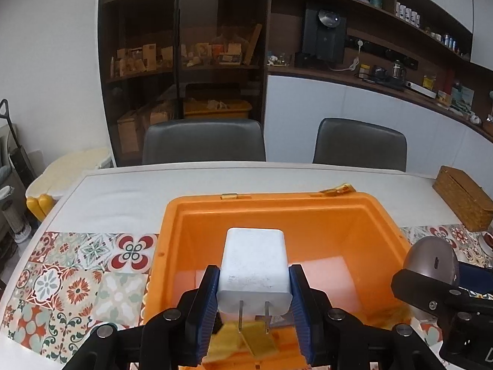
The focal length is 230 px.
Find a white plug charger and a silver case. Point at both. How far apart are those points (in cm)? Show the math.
White plug charger: at (254, 259), depth ≈ 12.1 cm
Silver case: at (431, 262), depth ≈ 11.1 cm
Gap in the image plane ≈ 11.1 cm
Depth gap = 12.1 - 11.1 = 1.0 cm
Distance = √(gap in the image plane² + depth gap²) = √(11.1² + 1.0²) = 11.1 cm
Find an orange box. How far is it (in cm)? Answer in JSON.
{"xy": [275, 198], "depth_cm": 29.8}
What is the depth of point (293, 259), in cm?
36.9
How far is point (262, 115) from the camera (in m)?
1.027
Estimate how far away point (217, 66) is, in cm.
96.7
